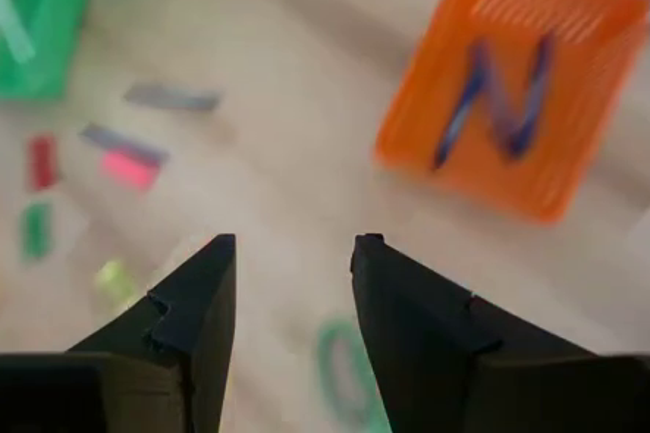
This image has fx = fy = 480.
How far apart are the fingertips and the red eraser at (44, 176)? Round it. 15 in
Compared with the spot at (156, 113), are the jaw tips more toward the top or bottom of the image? bottom
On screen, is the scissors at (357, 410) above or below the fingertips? below
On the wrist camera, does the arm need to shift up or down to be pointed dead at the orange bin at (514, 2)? up
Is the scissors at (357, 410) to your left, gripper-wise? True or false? false
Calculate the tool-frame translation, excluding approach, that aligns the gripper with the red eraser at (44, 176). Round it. left: 8 in; down: 4 in
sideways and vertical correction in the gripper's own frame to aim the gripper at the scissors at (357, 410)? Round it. right: 2 in; down: 8 in
